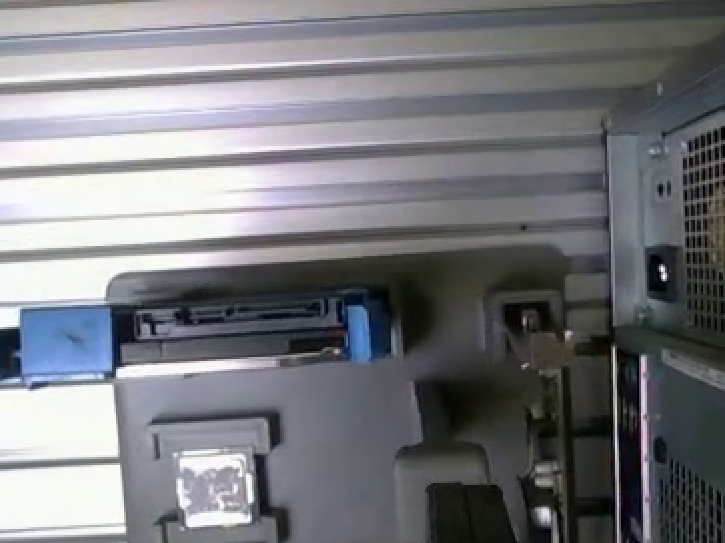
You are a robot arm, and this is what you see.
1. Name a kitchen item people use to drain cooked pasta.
A colander
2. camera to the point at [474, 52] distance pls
37.5 centimeters
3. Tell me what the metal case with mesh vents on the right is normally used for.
Housing computer components
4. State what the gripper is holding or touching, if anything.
The gripper doesn't appear to be holding or touching anything.
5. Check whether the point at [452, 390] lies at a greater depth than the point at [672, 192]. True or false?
True
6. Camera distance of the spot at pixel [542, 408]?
33.0 centimeters
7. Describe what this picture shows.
A dark grey fixture holding computer parts, including one between blue end pieces, sits on a ridged metal surface beside an open metal computer case.
